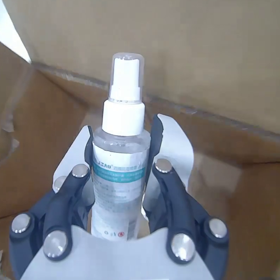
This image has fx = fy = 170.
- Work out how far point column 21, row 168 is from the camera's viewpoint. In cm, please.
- By my estimate, point column 21, row 168 is 23 centimeters from the camera.
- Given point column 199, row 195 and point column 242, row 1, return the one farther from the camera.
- When point column 199, row 195 and point column 242, row 1 are compared by camera distance, the farther is point column 199, row 195.
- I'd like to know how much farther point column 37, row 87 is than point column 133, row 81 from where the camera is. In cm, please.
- Point column 37, row 87 is more remote from the camera than point column 133, row 81 by 11 centimeters.
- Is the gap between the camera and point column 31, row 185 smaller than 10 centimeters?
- No.
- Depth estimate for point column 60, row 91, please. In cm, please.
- The range from the camera to point column 60, row 91 is 24 centimeters.
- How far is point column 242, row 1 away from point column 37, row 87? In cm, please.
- The straight-line distance between point column 242, row 1 and point column 37, row 87 is 23 centimeters.
